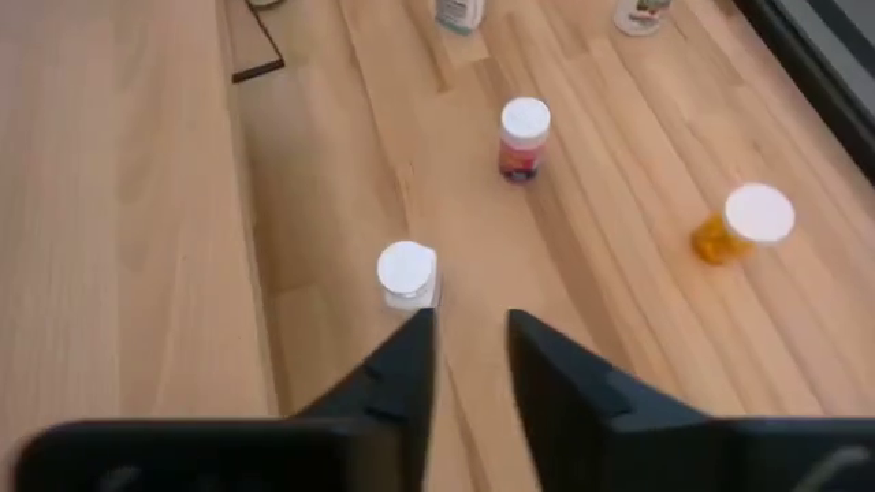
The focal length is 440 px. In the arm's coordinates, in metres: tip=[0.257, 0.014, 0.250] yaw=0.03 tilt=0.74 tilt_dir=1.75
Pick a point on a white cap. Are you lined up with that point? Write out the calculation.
White cap: at (758, 211)
Spot straight below the gripper: (494, 391)
Error right in the picture: about 0.194 m
Error up in the picture: about 0.116 m
Picture right, in the arm's axes = (cos(yaw), sin(yaw)) = (cos(0.03), sin(0.03)) = (1.000, 0.030)
Picture up, in the arm's axes = (-sin(yaw), cos(yaw)) = (-0.030, 1.000)
Move = error right * picture right + error up * picture up = 0.194 * (1.000, 0.030) + 0.116 * (-0.030, 1.000) = (0.191, 0.122) m
Goal = tip + move = (0.257, 0.014) + (0.191, 0.122) = (0.448, 0.136) m
Length of the move = sqrt(0.191^2 + 0.122^2) = 0.227 m
Lined up (within 0.02 m)? 0.227 >= 0.02, so no
